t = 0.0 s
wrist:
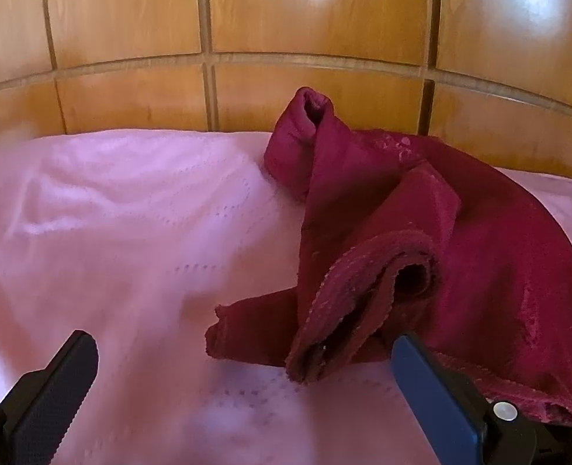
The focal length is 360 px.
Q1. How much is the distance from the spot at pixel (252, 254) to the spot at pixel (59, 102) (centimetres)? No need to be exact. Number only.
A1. 64

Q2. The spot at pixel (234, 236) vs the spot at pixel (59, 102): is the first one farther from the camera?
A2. no

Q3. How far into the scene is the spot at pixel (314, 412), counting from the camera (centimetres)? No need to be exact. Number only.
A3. 23

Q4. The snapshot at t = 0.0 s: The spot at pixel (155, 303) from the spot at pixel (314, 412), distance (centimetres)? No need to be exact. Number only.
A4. 17

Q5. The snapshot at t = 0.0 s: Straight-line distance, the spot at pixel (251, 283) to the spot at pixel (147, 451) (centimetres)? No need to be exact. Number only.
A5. 18

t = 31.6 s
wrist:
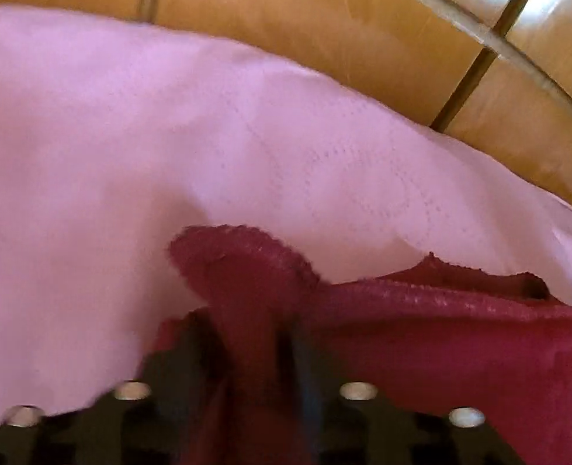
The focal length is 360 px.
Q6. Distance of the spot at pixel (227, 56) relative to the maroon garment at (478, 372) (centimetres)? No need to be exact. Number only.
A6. 32

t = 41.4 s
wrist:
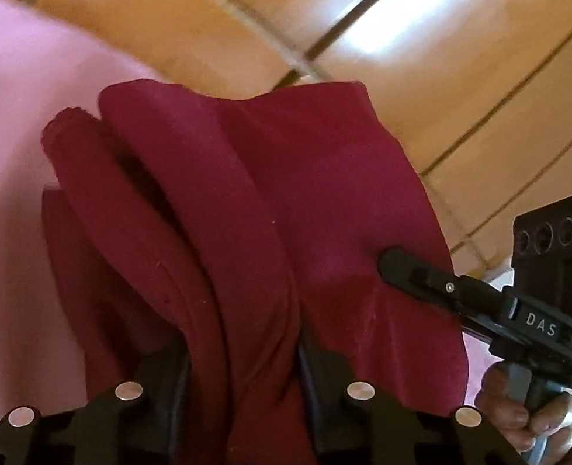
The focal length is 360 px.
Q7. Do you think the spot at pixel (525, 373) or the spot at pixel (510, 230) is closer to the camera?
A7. spot at pixel (525, 373)

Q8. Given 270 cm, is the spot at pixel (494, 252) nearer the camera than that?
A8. yes

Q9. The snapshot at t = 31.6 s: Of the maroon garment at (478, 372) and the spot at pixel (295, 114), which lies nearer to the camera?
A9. maroon garment at (478, 372)

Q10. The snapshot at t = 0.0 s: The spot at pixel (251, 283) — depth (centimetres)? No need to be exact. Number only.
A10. 33

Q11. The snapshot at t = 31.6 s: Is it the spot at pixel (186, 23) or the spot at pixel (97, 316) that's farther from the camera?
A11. spot at pixel (186, 23)

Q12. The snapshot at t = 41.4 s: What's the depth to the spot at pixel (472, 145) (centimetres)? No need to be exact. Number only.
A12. 75

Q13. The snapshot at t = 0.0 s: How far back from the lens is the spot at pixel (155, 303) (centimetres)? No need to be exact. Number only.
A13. 30

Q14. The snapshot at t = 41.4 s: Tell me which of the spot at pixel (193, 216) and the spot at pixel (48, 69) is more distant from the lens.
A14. spot at pixel (48, 69)

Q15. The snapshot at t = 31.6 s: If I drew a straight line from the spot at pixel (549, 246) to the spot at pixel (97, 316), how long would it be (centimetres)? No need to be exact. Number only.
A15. 45

